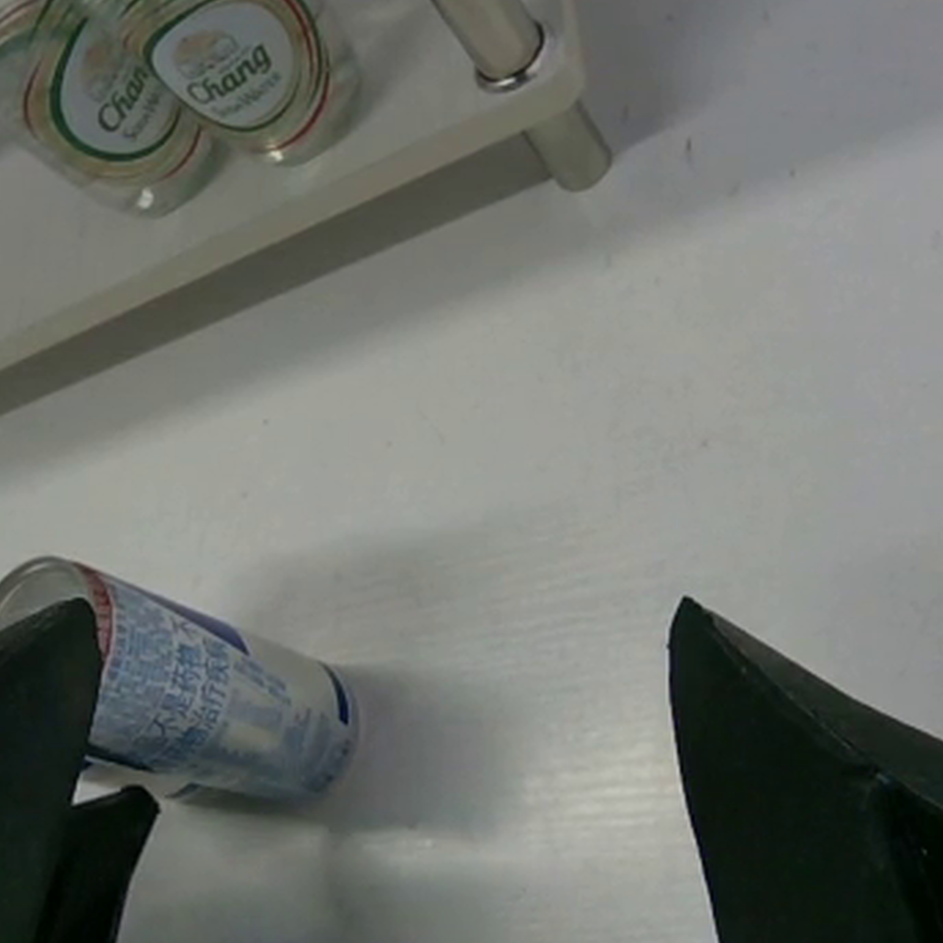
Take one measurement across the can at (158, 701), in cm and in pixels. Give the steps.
True span ≈ 4.9 cm
Edges: (131, 768), (195, 611)
Span in the image = √((195 − 131)² + (768 − 611)²) = 170 px
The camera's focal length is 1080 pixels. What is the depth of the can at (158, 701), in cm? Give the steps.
Depth = focal length × true span / span in the image = 1080 × 4.9 / 170 = 31.1 cm
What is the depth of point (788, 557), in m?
0.333
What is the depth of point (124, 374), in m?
0.534
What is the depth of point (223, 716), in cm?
32.8
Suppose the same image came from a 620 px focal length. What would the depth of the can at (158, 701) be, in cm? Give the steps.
Depth = focal length × true span / span in the image = 620 × 4.9 / 170 = 17.9 cm
